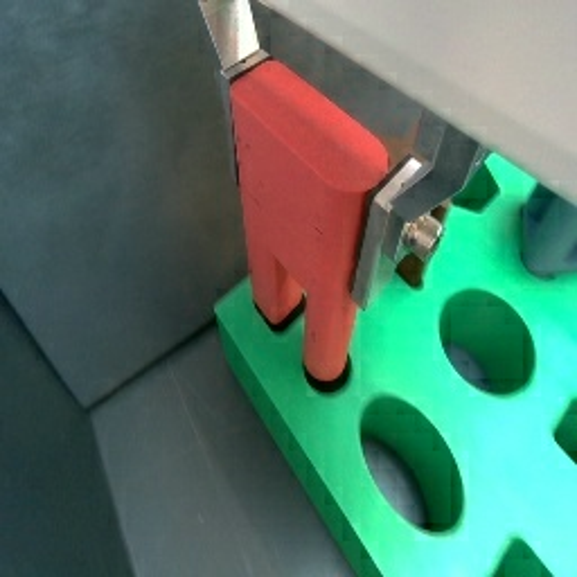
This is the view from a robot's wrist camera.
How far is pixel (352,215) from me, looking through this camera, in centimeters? about 11.3 cm
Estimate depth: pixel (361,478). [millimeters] about 165 mm
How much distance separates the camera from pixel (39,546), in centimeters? about 15.0 cm
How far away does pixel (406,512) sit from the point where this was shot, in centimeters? about 20.1 cm
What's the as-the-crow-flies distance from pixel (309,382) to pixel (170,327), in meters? about 0.106 m
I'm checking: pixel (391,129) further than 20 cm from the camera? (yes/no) yes
